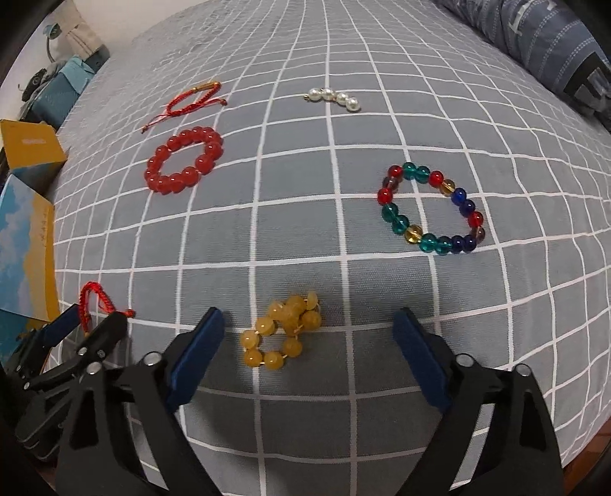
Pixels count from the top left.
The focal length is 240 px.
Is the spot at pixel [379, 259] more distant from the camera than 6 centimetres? yes
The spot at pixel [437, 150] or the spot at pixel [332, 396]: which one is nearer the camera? spot at pixel [332, 396]
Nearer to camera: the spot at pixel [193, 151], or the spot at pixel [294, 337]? spot at pixel [294, 337]
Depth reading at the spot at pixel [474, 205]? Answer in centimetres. 11.5
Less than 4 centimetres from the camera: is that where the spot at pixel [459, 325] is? no
